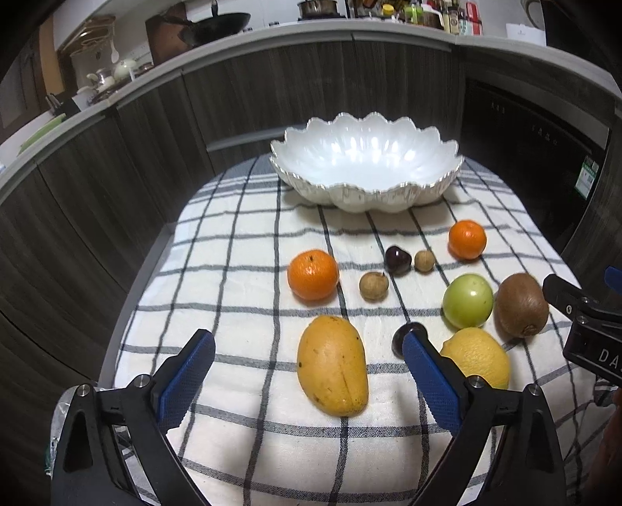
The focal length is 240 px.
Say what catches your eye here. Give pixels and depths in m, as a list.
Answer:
- orange (313, 274): 0.204 m
- yellow mango (332, 364): 0.147 m
- white scalloped bowl (366, 191): 0.230 m

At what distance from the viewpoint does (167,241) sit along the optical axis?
1.12 m

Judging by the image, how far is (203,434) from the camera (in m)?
0.14

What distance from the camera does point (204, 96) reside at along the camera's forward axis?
0.64 metres

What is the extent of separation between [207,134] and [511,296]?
0.98 m

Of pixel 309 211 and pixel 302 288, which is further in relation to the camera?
pixel 309 211

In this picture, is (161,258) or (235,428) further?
(161,258)

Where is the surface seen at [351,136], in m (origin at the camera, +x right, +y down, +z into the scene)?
(0.083, -0.244, 0.405)

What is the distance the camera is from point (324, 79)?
2.043ft

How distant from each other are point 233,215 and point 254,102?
60.8 cm

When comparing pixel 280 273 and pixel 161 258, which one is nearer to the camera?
pixel 280 273

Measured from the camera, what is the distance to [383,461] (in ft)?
0.39

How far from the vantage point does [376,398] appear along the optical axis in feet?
0.51

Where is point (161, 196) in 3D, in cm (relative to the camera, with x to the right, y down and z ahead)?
(-70.1, -32.4, 95.6)

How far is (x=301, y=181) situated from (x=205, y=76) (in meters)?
0.74

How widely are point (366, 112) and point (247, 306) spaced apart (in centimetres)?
79.8

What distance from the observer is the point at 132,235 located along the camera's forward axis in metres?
0.84

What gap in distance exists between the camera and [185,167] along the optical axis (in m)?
0.86
